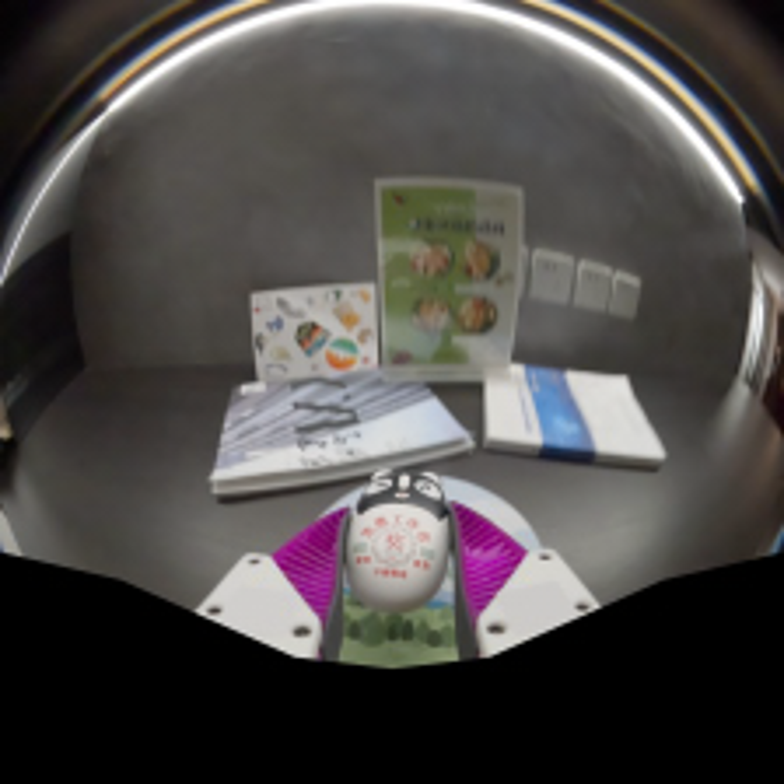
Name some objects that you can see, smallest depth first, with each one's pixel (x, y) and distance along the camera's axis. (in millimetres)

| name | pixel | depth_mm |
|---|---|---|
| white paperback book | [274, 435] | 361 |
| white paperback book | [526, 407] | 415 |
| white wall socket | [624, 288] | 475 |
| white wall socket | [551, 278] | 481 |
| white wall socket | [593, 288] | 483 |
| white illustrated card | [299, 334] | 489 |

